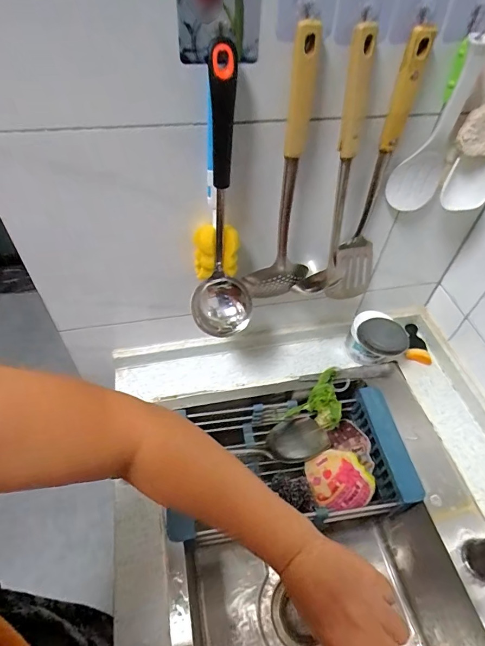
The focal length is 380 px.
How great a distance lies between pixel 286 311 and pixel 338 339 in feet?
0.427

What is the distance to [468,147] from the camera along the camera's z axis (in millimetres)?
457

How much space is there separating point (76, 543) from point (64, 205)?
1071 mm

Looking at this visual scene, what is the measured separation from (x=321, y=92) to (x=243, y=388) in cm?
45.7

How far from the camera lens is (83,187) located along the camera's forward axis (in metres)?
0.455

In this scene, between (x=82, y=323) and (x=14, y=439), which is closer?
(x=14, y=439)

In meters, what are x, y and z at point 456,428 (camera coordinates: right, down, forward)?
(0.358, 0.176, 0.635)

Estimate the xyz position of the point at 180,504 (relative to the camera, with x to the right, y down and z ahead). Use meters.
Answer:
(-0.053, 0.156, 0.327)

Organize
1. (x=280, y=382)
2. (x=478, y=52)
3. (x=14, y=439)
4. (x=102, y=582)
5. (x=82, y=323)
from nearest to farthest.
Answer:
(x=14, y=439) < (x=478, y=52) < (x=82, y=323) < (x=280, y=382) < (x=102, y=582)

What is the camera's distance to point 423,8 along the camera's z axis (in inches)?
14.57

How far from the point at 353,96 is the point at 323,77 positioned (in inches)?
1.60

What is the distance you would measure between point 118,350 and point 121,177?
12.27 inches

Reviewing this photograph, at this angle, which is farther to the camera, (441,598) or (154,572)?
(441,598)

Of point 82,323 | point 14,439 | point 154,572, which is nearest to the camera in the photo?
point 14,439

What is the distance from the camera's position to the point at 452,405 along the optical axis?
666mm

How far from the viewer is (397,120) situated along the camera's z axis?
439 millimetres

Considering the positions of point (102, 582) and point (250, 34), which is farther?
point (102, 582)

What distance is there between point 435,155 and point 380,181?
69 mm

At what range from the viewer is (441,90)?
0.432 meters

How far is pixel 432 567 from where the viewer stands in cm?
63.4

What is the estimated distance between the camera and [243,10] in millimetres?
335

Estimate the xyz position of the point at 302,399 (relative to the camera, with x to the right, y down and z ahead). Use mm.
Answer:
(108, 137, 682)

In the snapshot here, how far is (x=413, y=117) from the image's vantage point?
45.1 centimetres
